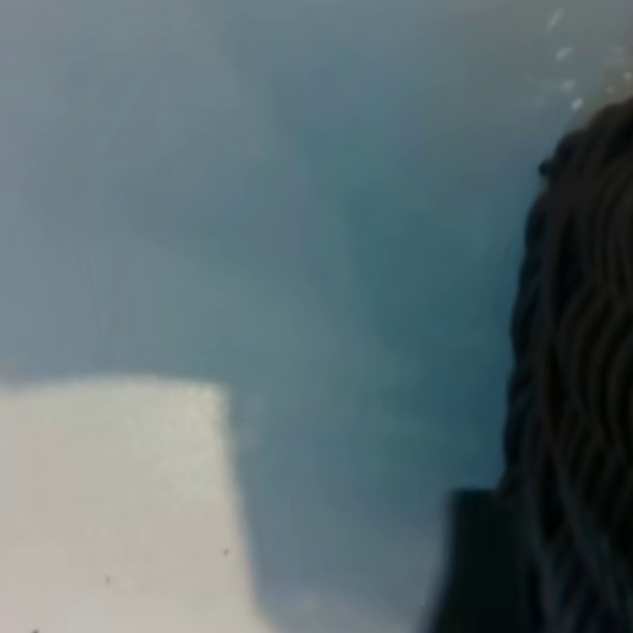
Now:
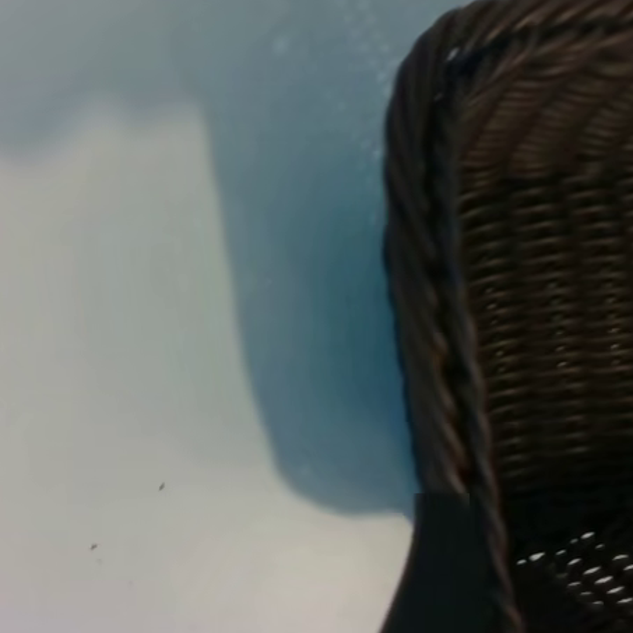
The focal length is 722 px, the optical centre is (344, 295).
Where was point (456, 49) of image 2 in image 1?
moved
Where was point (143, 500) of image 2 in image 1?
out of view
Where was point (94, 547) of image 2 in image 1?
out of view
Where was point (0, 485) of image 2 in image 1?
out of view
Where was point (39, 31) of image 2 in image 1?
out of view
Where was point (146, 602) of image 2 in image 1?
out of view
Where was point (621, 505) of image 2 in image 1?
out of view
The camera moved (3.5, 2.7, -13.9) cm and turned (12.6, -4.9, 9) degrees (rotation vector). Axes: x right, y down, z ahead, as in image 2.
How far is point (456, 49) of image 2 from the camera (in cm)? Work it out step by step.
In image 1: it moved, so can't triangulate
Estimated depth: about 15.3 cm
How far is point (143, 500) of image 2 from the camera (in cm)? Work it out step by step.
In image 1: out of view, so can't triangulate
Estimated depth: about 23.3 cm
